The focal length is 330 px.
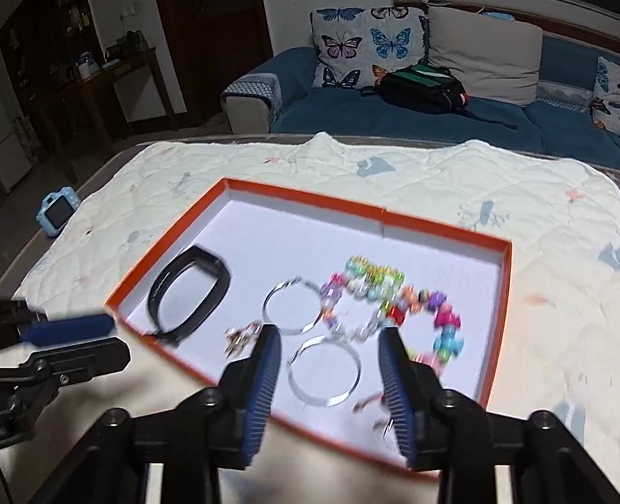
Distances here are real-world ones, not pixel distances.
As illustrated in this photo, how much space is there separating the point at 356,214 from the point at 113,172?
50.5 cm

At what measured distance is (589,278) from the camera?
21.6 cm

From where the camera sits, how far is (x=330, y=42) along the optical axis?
1.485 m

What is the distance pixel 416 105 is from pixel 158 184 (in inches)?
46.78

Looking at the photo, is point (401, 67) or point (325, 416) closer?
point (325, 416)

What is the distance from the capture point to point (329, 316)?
0.249 m

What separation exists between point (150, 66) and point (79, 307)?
2575 millimetres

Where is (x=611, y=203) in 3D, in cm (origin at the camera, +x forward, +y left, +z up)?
(27.1, -36.1, 5.8)

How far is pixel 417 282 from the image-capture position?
257mm

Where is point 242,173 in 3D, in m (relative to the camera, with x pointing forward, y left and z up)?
(0.417, 0.089, 0.102)

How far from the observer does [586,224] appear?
0.259 metres

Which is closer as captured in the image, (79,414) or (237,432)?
(237,432)

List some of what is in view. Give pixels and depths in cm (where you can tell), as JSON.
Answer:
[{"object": "colourful bead necklace", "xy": [391, 300]}, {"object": "blue toy watch", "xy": [57, 212], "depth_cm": 42.6}, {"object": "orange-rimmed white tray", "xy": [498, 333], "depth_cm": 19.0}, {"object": "black band", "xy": [189, 300]}, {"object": "blue sofa", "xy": [434, 118], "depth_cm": 120.9}, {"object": "black bag", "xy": [420, 88], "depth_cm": 122.1}]

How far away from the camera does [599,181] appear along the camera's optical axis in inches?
11.89

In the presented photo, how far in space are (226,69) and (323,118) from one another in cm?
131.2

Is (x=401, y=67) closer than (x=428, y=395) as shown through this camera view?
No

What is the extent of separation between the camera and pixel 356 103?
1.385 meters

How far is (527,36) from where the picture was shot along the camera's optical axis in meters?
1.125
